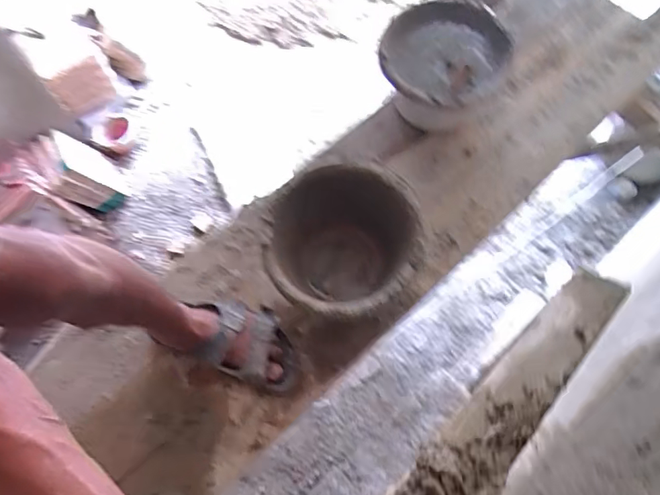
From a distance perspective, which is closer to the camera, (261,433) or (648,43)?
(261,433)

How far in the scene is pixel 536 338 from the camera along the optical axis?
1.543ft

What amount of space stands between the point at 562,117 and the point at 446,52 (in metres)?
0.300

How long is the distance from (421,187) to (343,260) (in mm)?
215

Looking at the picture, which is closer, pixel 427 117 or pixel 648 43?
pixel 427 117

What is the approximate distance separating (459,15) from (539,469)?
80.7cm

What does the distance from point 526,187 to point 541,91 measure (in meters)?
0.292

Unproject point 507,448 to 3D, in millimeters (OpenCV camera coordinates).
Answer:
(136, 155, 395)

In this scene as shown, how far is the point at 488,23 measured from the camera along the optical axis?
0.995 m

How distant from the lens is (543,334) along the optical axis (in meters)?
0.474

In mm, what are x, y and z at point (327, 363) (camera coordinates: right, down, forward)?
(-3, 197, 878)

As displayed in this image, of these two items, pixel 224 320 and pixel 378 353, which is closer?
pixel 224 320

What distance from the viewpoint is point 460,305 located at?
113.70 inches

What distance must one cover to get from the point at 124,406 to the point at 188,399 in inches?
4.07

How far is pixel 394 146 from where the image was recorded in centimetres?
108.0

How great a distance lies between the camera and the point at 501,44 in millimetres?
1020

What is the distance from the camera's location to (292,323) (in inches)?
34.88

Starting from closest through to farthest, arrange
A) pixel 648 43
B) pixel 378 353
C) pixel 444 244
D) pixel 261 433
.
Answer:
pixel 261 433, pixel 444 244, pixel 648 43, pixel 378 353

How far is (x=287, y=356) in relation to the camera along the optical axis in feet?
2.903

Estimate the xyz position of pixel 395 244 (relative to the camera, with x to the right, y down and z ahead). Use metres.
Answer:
(0.117, -0.005, 0.925)

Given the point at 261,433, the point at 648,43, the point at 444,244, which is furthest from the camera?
the point at 648,43

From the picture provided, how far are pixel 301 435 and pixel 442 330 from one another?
0.950 meters

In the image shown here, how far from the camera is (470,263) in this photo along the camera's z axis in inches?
113.67
